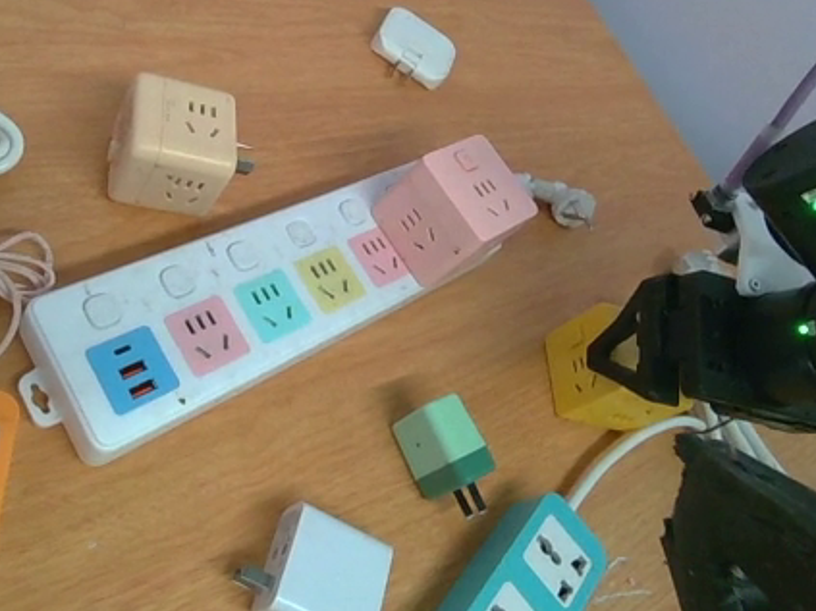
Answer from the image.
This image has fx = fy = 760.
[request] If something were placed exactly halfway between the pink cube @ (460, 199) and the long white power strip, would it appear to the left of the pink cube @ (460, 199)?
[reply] yes
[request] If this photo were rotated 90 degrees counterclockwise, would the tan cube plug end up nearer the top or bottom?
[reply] bottom
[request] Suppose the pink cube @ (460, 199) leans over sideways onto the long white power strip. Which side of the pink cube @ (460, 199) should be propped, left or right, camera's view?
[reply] left
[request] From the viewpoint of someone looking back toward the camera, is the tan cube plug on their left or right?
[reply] right
